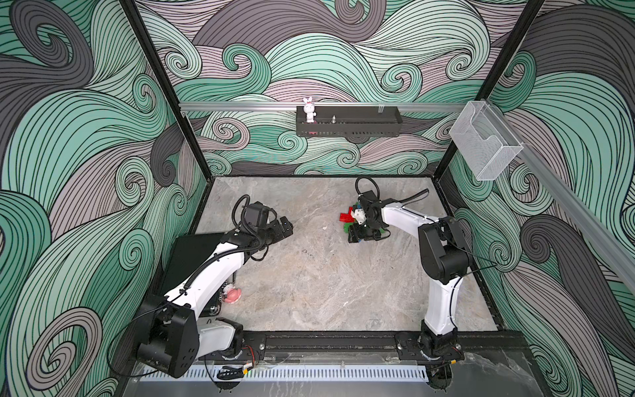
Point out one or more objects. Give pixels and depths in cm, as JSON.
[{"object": "white rabbit figurine", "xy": [309, 108], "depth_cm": 90.7}, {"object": "black base rail", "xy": [451, 342], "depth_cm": 65.2}, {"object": "pink white small toy", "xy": [230, 294], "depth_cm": 82.7}]
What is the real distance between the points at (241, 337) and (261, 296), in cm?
18.5
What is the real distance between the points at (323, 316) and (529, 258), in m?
0.681
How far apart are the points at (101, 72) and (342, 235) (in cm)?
92.8
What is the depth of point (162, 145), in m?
0.900
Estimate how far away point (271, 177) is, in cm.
124.2
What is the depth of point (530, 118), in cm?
75.0
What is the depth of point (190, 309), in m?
0.420
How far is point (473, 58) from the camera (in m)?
0.846
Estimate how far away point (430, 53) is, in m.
0.841
